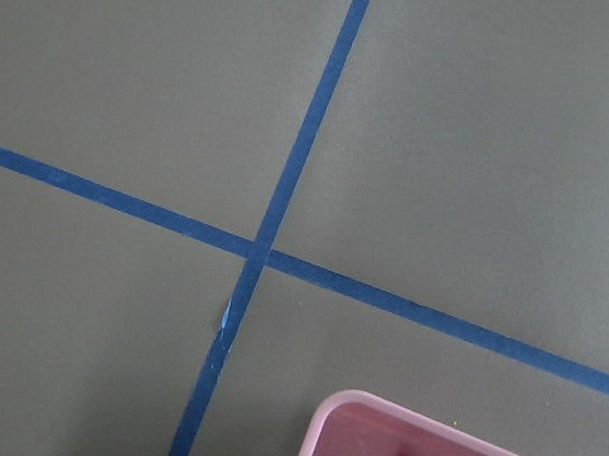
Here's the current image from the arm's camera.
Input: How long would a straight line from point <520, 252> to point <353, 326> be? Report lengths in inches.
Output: 4.1 inches.
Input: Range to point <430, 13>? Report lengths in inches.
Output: 14.2 inches.
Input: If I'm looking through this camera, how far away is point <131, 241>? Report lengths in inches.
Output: 12.5 inches.
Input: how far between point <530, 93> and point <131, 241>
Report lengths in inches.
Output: 9.8 inches.
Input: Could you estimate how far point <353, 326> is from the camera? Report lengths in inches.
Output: 12.3 inches.
